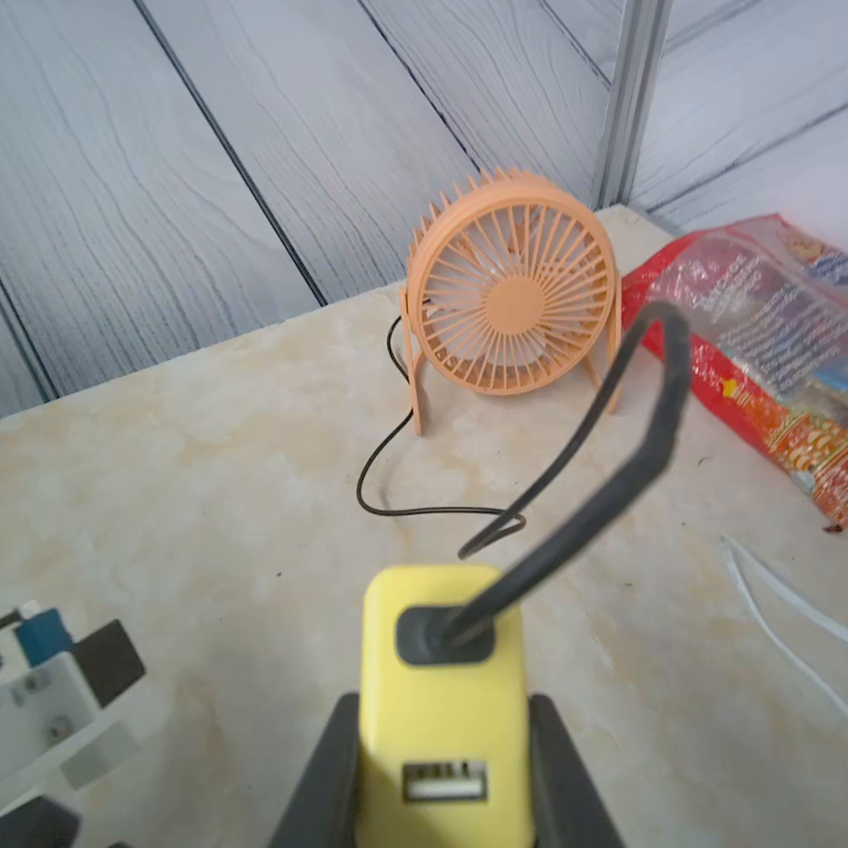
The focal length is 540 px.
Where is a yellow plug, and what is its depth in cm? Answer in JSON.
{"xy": [440, 686], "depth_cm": 7.9}
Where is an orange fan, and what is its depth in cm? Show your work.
Location: (511, 297)
Opposite edges: (497, 175), (521, 392)
Span in pixels = sqrt((521 - 497)**2 + (392 - 175)**2) = 218 px
Real span ~ 12.8 cm
Depth = focal length * real span / span in pixels = 540 * 12.8 / 218 = 31.7 cm
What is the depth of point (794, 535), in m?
0.305
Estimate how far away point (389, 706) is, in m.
0.078
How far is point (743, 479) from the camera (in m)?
0.330
